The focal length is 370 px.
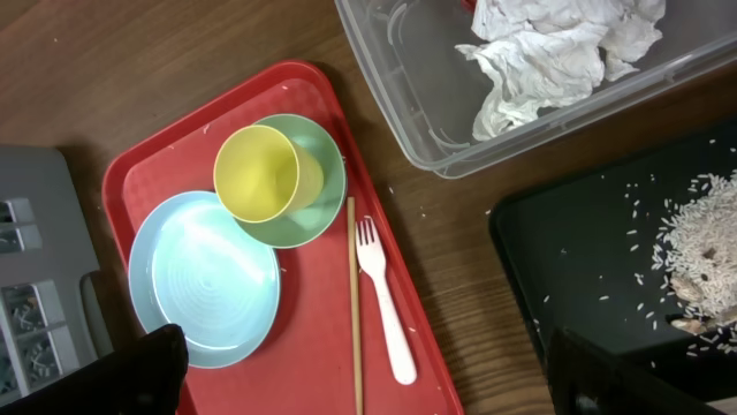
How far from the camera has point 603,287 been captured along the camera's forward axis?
313 millimetres

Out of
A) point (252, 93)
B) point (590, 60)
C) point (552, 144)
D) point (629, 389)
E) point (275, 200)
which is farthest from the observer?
point (252, 93)

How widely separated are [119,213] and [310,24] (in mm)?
304

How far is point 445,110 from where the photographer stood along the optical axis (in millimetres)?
341

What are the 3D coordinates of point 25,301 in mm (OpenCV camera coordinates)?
(-344, 96, 375)

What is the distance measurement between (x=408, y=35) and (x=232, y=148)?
0.192 metres

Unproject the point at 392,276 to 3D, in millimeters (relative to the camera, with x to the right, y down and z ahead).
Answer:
(26, 66, 354)

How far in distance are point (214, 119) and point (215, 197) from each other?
87 millimetres

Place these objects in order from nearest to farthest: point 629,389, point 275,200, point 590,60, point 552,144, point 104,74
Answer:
point 629,389 → point 590,60 → point 552,144 → point 275,200 → point 104,74

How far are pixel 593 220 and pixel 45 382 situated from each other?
0.536 metres

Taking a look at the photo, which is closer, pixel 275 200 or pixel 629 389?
pixel 629 389

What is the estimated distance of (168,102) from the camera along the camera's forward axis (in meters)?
0.423

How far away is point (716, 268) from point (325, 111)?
354mm

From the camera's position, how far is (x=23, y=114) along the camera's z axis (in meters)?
0.480

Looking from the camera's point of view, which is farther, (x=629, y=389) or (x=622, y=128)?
(x=622, y=128)

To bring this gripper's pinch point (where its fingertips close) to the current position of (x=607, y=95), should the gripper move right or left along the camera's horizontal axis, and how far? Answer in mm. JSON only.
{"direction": "right", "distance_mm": 160}

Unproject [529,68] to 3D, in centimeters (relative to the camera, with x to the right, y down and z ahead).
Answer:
(13.3, -11.2, 30.1)

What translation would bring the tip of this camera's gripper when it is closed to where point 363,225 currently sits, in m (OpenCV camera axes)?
(-0.001, -0.017, 0.264)

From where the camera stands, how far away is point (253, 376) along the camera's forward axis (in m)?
0.395

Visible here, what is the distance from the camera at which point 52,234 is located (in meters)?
0.414

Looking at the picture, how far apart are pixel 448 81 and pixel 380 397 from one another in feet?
1.001

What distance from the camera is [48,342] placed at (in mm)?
377

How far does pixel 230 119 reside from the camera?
0.397m

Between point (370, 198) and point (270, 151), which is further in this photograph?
point (370, 198)

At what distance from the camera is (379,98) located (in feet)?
0.847

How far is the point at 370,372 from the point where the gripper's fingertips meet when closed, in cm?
29.6

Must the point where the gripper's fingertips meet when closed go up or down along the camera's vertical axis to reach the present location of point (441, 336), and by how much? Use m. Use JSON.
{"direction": "down", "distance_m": 0.086}
